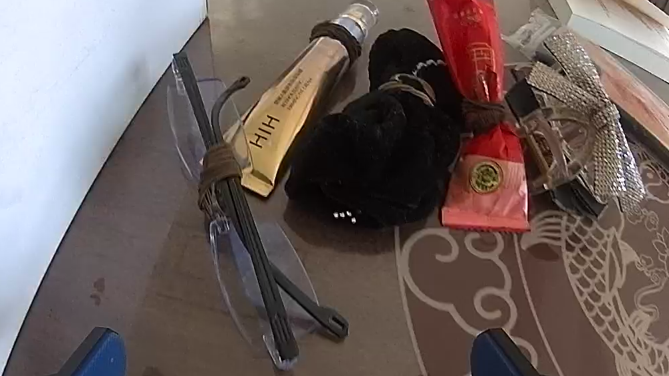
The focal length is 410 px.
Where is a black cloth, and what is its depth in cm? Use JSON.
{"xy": [374, 162], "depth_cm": 14.2}
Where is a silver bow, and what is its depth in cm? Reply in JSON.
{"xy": [612, 174], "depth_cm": 13.9}
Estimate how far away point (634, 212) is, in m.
0.174
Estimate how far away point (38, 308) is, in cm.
13.2
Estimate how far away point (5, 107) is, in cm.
9.8
